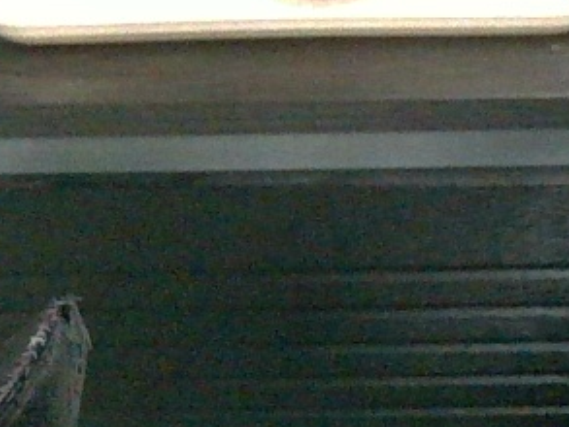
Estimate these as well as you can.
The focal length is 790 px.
Between pixel x=179, y=414 and pixel x=276, y=212, the one closer to the camera is pixel x=276, y=212.
Along the camera's viewing axis, pixel x=156, y=28 is 37.2 cm out.
The range from the camera to pixel x=307, y=177 is 33.2 cm.
Measured in 3D, the distance from pixel x=150, y=284 to pixel x=276, y=212 is 6.8 cm.
The distance between the lens and pixel x=212, y=57 is 36.0 cm.
The depth of pixel x=307, y=299 is 35.5 cm.
